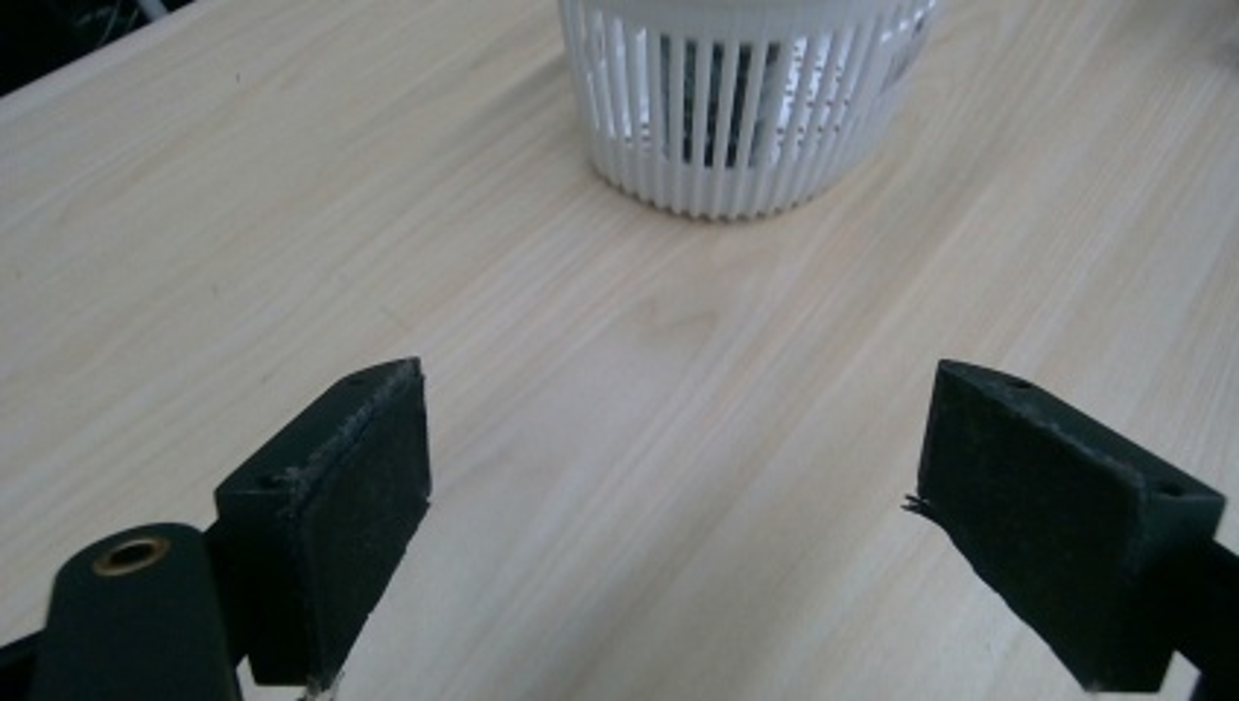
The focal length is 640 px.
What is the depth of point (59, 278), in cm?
26.0
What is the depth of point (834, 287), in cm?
23.8
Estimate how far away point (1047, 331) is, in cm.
22.4
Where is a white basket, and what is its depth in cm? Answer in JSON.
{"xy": [726, 144], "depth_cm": 21.7}
